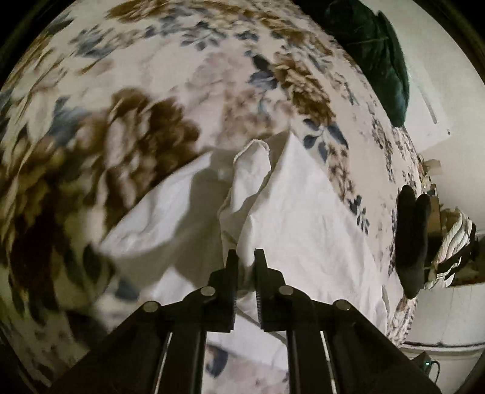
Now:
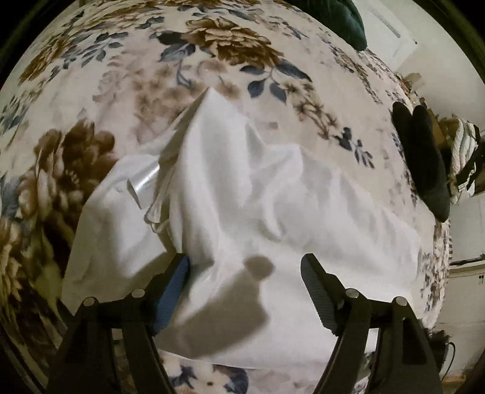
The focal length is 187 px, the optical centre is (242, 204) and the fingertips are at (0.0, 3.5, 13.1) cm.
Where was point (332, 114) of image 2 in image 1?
[353, 182]
